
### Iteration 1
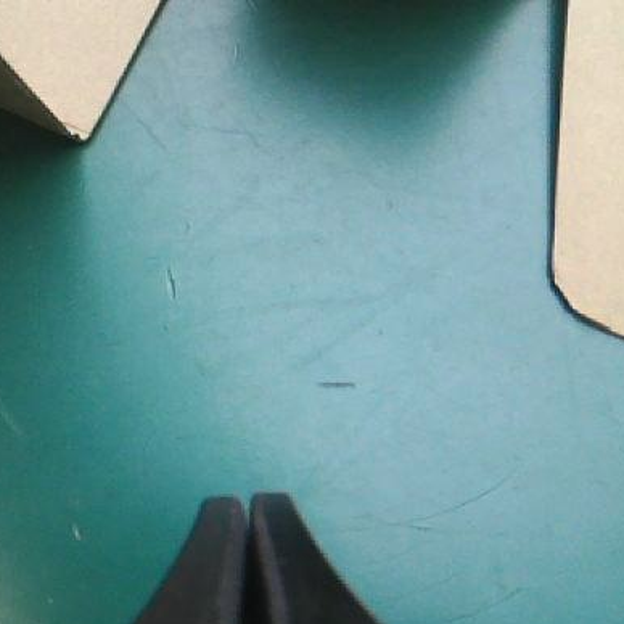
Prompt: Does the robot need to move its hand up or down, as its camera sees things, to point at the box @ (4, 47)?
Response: Move the hand up.


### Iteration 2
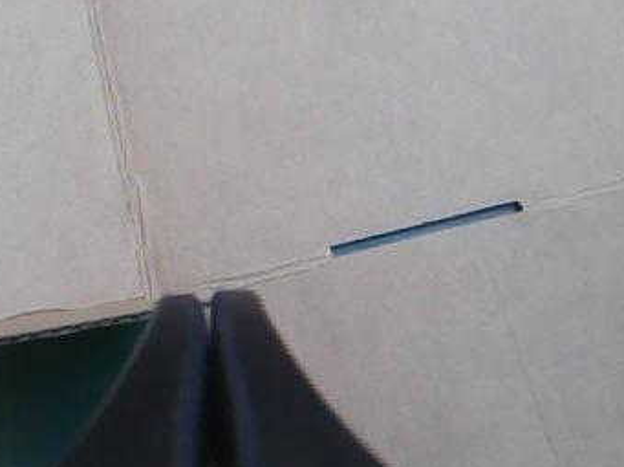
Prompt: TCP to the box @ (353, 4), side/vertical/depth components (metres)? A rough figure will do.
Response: The move is 0.05 metres right, 0.00 metres up and 0.20 metres forward.

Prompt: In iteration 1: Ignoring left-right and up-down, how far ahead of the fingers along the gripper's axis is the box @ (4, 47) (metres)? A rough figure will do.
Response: 0.08 metres ahead.

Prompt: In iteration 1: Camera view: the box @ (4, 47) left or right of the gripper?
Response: It's left for the box @ (4, 47).

